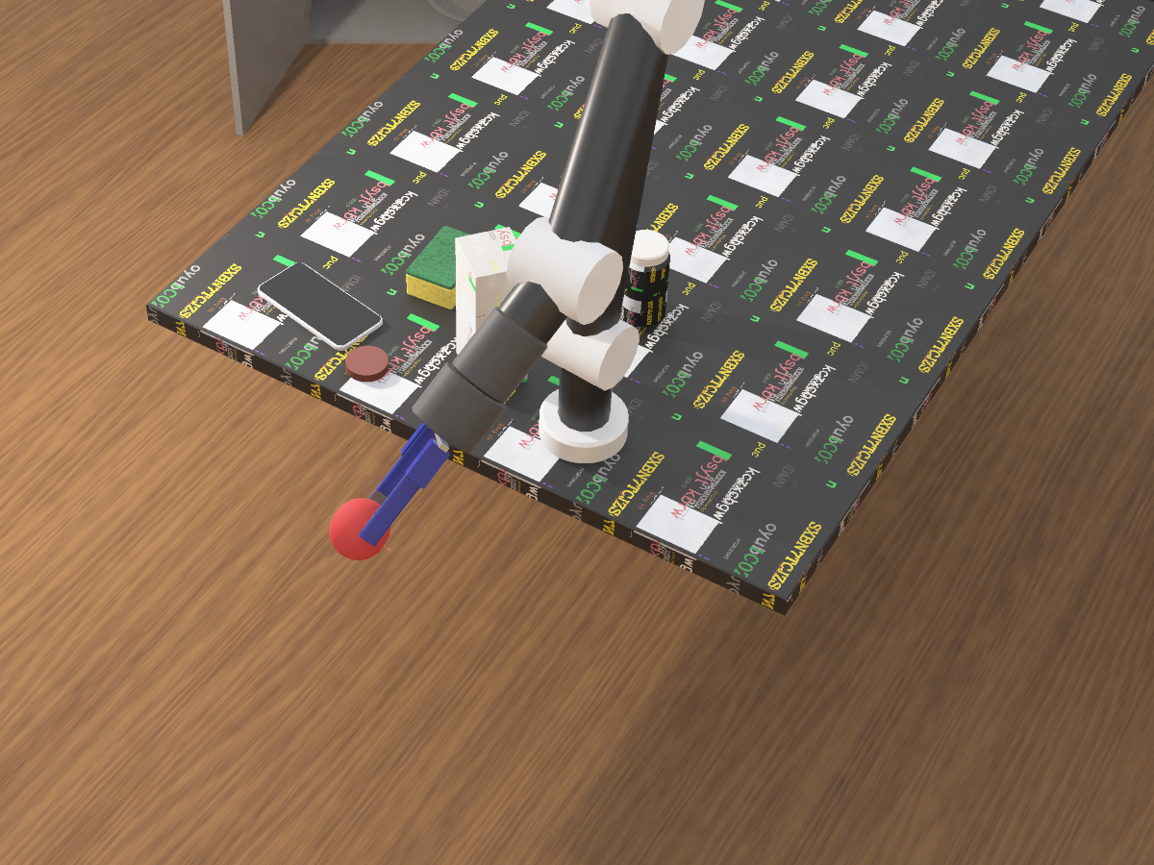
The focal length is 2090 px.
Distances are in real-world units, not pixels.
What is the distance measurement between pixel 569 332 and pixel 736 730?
885mm

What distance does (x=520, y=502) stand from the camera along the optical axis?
331.2 cm

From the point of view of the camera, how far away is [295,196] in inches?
109.94

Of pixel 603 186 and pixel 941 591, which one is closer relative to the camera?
pixel 603 186

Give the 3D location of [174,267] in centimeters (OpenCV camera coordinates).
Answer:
(-70.8, -29.0, 367.1)

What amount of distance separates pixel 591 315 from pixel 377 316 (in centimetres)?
57.5

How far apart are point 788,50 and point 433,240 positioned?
0.703 m

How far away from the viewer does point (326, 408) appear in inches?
135.48

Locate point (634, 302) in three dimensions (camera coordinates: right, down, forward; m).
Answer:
(0.071, -0.163, 2.602)

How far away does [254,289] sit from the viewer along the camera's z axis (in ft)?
8.730

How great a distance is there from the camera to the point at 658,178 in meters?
2.847

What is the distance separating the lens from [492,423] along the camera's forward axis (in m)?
2.124

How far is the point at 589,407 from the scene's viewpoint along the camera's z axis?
242.9 cm

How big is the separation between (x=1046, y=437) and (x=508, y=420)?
1.274m

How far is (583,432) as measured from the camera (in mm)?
2456

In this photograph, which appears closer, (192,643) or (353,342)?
(353,342)

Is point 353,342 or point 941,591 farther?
point 941,591
